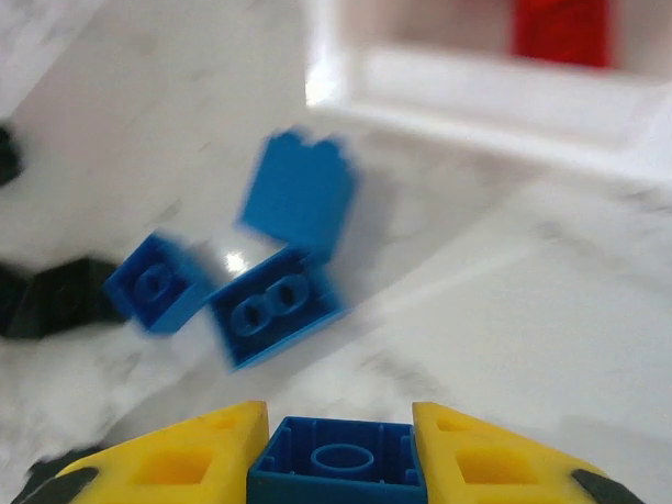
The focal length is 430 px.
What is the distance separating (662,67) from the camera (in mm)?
146

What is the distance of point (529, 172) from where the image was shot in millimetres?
169

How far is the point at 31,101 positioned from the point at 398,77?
0.718ft

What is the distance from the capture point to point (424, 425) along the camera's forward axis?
0.260ft

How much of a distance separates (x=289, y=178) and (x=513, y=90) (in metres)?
0.080

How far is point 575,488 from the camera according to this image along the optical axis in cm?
5.9

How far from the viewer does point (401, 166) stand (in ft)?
0.600

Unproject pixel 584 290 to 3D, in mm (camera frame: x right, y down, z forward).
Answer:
(91, 14, 158)

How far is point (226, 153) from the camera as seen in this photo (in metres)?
0.205

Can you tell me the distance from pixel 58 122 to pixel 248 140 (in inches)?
4.62

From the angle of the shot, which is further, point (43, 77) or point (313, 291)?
point (43, 77)

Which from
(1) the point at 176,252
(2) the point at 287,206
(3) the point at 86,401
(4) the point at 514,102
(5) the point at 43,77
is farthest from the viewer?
(5) the point at 43,77

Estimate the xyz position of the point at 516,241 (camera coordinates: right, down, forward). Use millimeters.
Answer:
(70, -4, 166)

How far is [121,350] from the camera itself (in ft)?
0.660

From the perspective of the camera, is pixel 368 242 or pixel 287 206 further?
pixel 368 242

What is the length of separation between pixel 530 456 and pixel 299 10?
211 millimetres

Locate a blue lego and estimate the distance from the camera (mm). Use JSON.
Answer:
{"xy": [336, 470], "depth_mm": 86}

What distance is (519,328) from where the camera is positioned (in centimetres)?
16.1
